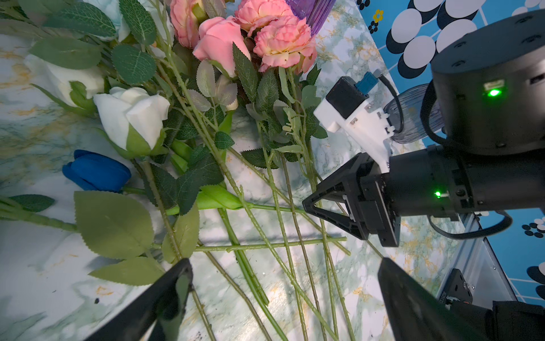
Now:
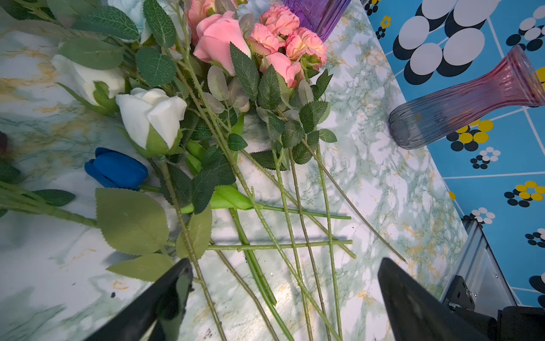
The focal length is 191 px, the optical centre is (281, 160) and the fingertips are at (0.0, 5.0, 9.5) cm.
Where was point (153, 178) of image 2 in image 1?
[137, 180]
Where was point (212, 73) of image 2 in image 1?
[200, 70]
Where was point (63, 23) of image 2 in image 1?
[34, 21]
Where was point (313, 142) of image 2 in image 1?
[305, 139]
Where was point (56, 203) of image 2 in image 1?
[33, 208]
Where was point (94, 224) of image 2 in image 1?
[74, 229]
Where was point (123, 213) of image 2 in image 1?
[104, 216]
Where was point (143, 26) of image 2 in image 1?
[120, 23]
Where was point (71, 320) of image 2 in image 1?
[52, 329]
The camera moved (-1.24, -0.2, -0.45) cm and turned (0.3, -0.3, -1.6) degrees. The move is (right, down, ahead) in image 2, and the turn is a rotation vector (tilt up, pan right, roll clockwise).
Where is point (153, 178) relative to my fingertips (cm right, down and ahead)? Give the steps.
Same point in image 1: (137, 180)
Lens distortion: small
Without the rotation = (137, 180) rotated by (-0.3, 0.3, 1.6) degrees = (138, 177)
Shift in x = 138 - 153 = -15 px
Pixels from centre = 138 - 281 = -143 px
Depth = (focal length * move right - pixels from centre * move ahead) / shift = (191 * (-1.24) - (-143) * (-0.45)) / (-15) = (-236.84 - 64.35) / (-15) = -301.19 / (-15) = 20.1 cm
Right of the camera ~ -13.6 cm
Down from the camera ~ 1.8 cm
Offset = (right, down, depth) - fingertips = (-13.6, 1.8, 20.1) - (0.0, 5.0, 9.5) = (-13.6, -3.2, 10.6) cm
Would the fingertips close on that exact spot? no
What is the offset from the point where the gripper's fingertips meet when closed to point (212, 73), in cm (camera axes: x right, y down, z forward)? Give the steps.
Same point in image 1: (200, 70)
Lens distortion: small
Without the rotation = (200, 70) rotated by (-0.3, 0.3, 1.6) degrees = (204, 69)
Shift in x = 204 - 212 = -8 px, too small to triangulate
Estimated depth ~ 21.6 cm
Right of the camera ~ -7.9 cm
Down from the camera ~ -9.2 cm
Offset = (right, down, depth) - fingertips = (-7.9, -9.2, 21.6) - (0.0, 5.0, 9.5) = (-7.9, -14.2, 12.1) cm
Would the fingertips close on that exact spot? no
